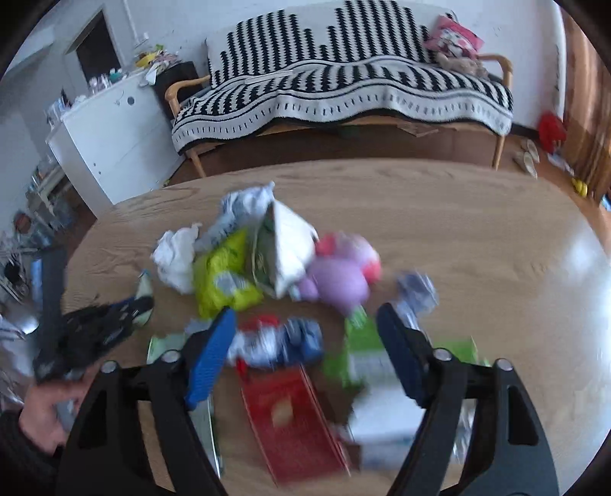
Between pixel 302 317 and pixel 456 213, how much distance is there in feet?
0.725

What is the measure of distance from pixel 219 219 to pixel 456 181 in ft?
1.045

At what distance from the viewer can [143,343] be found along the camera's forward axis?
8.32 inches

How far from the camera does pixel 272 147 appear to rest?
1.439m

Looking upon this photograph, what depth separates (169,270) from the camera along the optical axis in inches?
9.48

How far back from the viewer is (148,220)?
0.374 m

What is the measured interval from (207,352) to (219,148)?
190.4cm

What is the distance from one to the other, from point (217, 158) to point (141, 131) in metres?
0.626

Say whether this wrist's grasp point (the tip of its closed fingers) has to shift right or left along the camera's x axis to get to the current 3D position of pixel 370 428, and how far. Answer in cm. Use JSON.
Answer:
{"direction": "right", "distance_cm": 3.8}

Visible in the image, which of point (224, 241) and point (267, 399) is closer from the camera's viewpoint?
point (267, 399)

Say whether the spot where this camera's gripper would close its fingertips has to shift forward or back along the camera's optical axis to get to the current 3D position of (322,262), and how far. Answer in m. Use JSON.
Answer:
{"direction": "forward", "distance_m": 0.065}

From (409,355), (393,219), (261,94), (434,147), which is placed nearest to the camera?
(409,355)

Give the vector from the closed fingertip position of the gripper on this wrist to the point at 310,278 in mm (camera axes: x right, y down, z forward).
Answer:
(2, -13, 63)

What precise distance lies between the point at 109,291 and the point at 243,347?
301 millimetres

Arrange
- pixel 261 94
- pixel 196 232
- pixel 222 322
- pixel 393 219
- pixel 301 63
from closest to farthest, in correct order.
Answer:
1. pixel 222 322
2. pixel 393 219
3. pixel 196 232
4. pixel 261 94
5. pixel 301 63

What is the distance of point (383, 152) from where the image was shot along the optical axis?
3.818 ft

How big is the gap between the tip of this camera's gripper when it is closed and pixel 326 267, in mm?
66

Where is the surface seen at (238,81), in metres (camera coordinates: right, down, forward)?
(-0.413, -1.025, 1.104)

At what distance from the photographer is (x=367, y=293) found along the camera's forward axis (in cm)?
20.7

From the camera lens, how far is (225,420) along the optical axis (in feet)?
0.501

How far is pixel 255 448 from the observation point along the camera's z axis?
13.5 cm

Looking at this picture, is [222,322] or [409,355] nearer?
[409,355]

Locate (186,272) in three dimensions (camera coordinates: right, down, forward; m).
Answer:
(-0.134, 0.025, 0.237)

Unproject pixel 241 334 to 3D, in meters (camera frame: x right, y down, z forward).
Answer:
(-0.051, 0.066, 0.172)

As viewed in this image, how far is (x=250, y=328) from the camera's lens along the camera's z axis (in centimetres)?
18.3

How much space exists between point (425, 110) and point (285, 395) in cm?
98.9

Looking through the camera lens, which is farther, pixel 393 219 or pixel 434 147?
pixel 434 147
